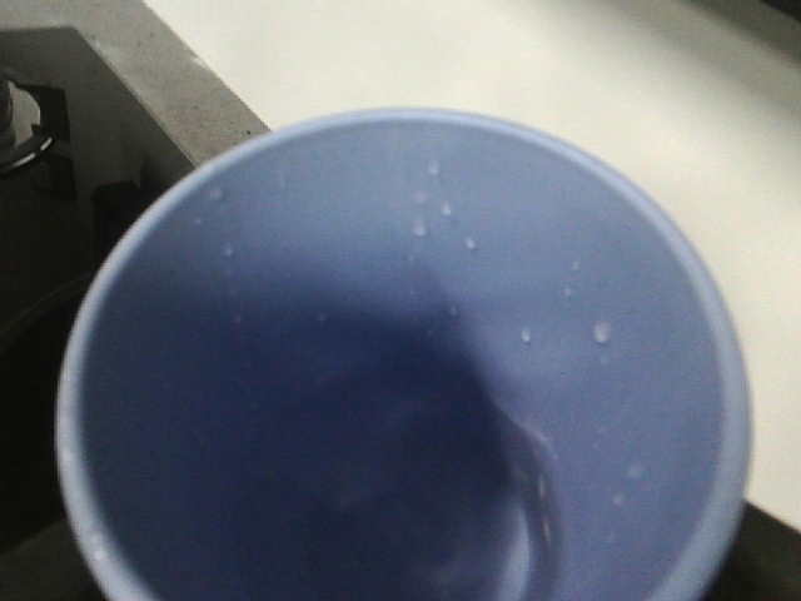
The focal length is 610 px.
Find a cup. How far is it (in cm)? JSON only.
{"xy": [402, 364], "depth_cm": 15.2}
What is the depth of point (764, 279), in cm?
33.8
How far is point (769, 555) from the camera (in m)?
0.067
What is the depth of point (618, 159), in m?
0.373
